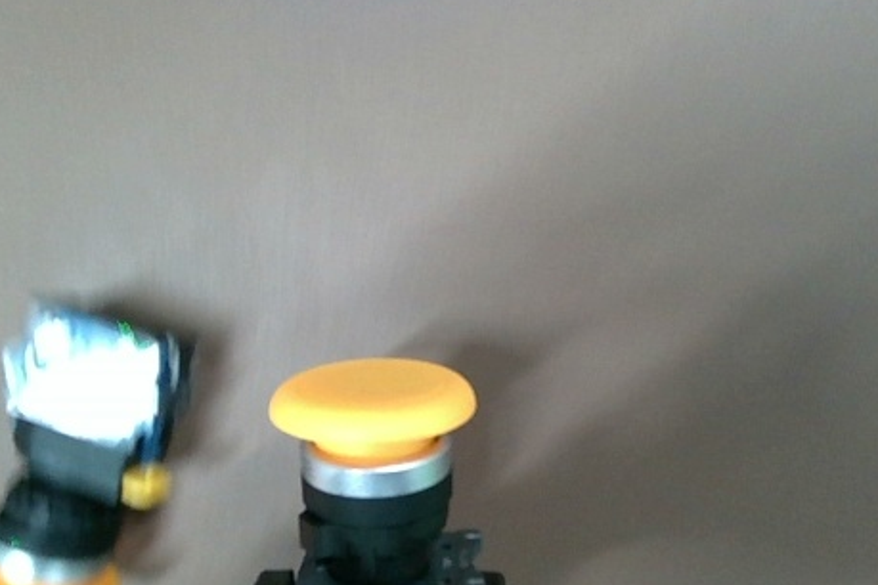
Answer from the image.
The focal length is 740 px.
How long is it, the yellow button at (366, 410)?

Roughly 3.7 cm.

